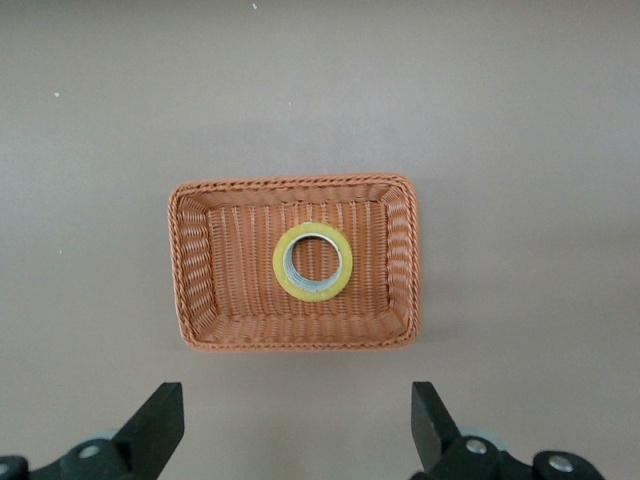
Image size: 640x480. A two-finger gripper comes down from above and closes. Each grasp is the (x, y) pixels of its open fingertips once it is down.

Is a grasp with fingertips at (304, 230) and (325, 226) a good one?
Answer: No

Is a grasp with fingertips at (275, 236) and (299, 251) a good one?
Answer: Yes

